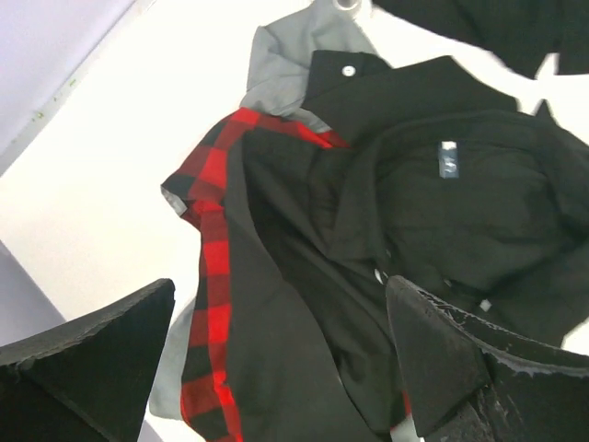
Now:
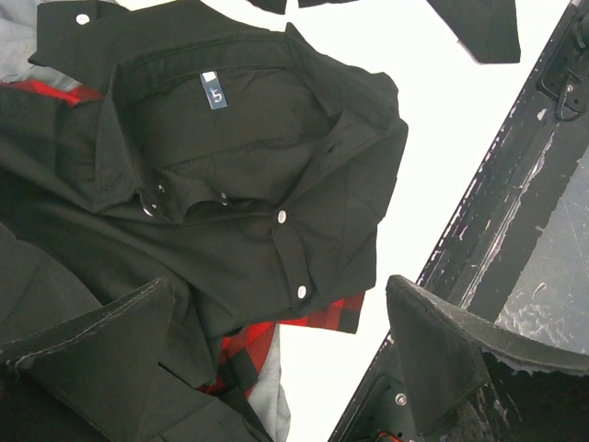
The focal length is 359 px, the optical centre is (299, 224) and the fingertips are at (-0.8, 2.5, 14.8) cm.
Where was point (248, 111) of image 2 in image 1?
[477, 189]
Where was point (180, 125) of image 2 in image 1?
[410, 189]
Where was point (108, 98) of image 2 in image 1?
[364, 159]
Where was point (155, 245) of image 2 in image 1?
[369, 300]
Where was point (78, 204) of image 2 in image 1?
[318, 248]
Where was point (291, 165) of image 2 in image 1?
[515, 263]
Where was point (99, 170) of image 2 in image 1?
[340, 221]
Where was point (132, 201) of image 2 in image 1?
[364, 261]
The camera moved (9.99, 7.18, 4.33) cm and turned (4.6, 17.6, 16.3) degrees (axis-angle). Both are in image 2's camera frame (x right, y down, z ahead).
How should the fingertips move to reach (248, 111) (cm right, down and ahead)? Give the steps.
Same point in image 1: (477, 189)
Lens distortion: small
With the camera's turn undone = (477, 189) rotated by (-4.6, -17.6, -16.3) degrees = (344, 191)
Disparity in x = 344 − 248 = 96 px
Pixels from centre = 344 − 299 = 45 px
Depth = (focal length × move right − pixels from centre × move ahead) / disparity = (359 × 9.99 − 45 × 4.33) / 96 = (3586.41 − 194.85) / 96 = 3391.56 / 96 = 35.3 cm
Right of the camera = (x − centre x) × depth / focal length = (248 − 299) × 35.3 / 359 = -5.0 cm
Down from the camera = (y − centre y) × depth / focal length = (111 − 224) × 35.3 / 359 = -11.1 cm
From the fingertips = (right, down, depth) − fingertips = (-5.0, -11.1, 35.3) − (-0.8, 2.5, 14.8) = (-4.2, -13.6, 20.5) cm
Would closing now pinch that exact spot? no
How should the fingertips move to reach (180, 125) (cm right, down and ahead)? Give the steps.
Same point in image 1: (410, 189)
Lens distortion: small
With the camera's turn undone = (410, 189) rotated by (-4.6, -17.6, -16.3) degrees = (288, 206)
Disparity in x = 288 − 180 = 108 px
Pixels from centre = 288 − 299 = -11 px
Depth = (focal length × move right − pixels from centre × move ahead) / disparity = (359 × 9.99 − (-11) × 4.33) / 108 = (3586.41 − (-47.63)) / 108 = 3634.04 / 108 = 33.6 cm
Right of the camera = (x − centre x) × depth / focal length = (180 − 299) × 33.6 / 359 = -11.1 cm
Down from the camera = (y − centre y) × depth / focal length = (125 − 224) × 33.6 / 359 = -9.3 cm
From the fingertips = (right, down, depth) − fingertips = (-11.1, -9.3, 33.6) − (-0.8, 2.5, 14.8) = (-10.3, -11.8, 18.8) cm
Would closing now pinch that exact spot? no
